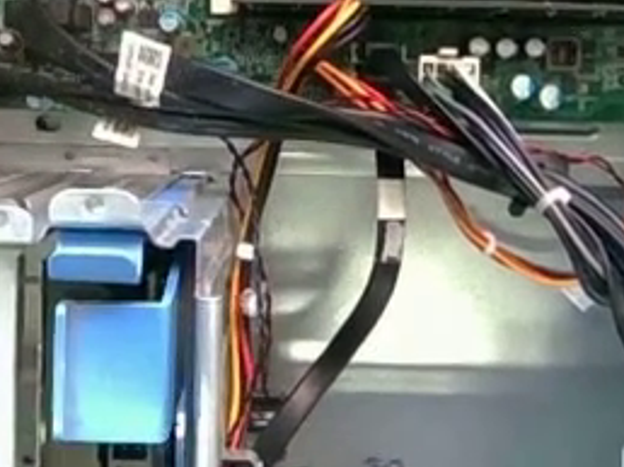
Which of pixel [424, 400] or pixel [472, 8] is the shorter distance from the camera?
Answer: pixel [472, 8]
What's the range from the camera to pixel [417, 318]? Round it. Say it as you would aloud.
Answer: fourteen inches
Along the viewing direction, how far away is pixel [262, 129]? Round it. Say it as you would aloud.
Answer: ten inches
